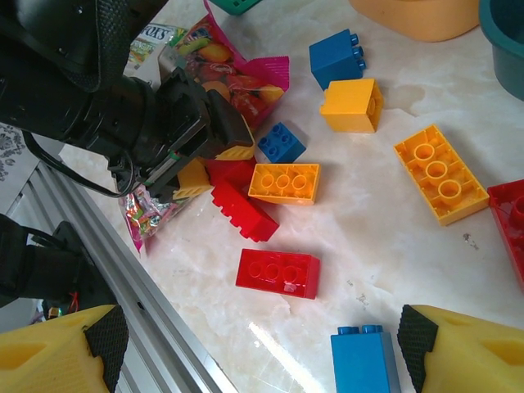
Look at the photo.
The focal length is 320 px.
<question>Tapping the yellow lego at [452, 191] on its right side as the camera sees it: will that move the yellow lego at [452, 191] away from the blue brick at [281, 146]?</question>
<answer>no</answer>
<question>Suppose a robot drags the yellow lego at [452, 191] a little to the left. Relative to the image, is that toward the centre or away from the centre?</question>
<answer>toward the centre</answer>
